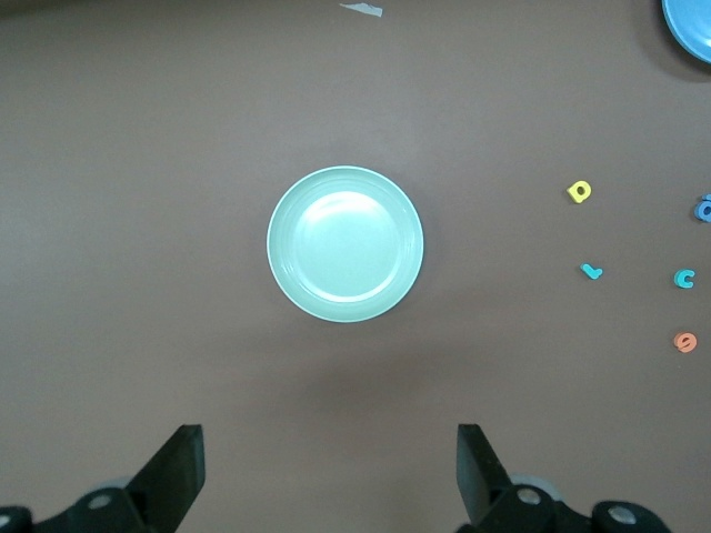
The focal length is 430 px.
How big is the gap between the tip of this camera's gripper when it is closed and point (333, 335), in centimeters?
41.9

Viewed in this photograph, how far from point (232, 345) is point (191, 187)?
218 millimetres

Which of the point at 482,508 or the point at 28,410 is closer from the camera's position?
the point at 482,508

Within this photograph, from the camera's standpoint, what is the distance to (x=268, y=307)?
1.897 feet

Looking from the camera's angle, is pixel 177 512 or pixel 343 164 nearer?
pixel 177 512

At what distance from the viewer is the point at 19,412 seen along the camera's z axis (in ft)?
1.96

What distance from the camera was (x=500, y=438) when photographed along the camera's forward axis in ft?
1.95

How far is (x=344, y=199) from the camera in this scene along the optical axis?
0.55m

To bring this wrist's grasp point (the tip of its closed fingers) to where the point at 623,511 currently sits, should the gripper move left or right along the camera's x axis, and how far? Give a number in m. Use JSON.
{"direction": "right", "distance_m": 0.070}

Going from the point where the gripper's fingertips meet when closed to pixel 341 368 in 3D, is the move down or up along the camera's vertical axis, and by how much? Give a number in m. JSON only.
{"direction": "down", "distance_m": 0.069}

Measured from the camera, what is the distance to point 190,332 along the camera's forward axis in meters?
0.58

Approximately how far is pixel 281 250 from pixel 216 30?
29.0 cm

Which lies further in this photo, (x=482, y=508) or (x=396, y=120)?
(x=396, y=120)

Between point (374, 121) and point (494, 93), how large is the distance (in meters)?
0.16

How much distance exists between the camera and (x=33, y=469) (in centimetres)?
60.4

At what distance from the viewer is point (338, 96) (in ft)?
1.80

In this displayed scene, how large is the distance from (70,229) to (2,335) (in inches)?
7.03

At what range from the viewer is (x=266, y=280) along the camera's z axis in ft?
1.89

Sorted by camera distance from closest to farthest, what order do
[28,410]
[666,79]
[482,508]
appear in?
[482,508], [666,79], [28,410]

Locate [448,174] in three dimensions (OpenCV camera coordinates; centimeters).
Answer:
(11.6, -12.5, 55.9)

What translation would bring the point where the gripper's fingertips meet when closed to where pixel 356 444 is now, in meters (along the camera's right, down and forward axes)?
(0.006, 0.179, 0.433)

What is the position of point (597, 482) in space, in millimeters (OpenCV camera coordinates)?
(335, 298, 601)

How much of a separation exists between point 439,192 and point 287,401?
0.35 meters

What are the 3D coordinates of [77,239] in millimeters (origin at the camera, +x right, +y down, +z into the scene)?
(-376, -43, 570)

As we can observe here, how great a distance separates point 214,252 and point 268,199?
101 mm

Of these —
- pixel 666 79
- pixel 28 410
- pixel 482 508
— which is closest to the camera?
pixel 482 508

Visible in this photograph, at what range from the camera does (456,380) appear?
586 mm
